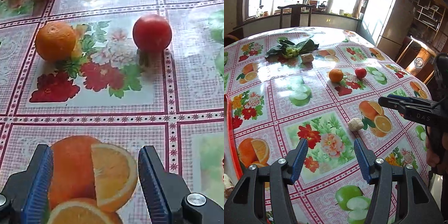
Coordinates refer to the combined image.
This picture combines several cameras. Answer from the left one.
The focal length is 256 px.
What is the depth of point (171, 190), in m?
0.084
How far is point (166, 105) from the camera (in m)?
0.172
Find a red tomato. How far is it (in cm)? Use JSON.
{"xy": [152, 33], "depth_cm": 18.8}
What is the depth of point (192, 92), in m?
0.172
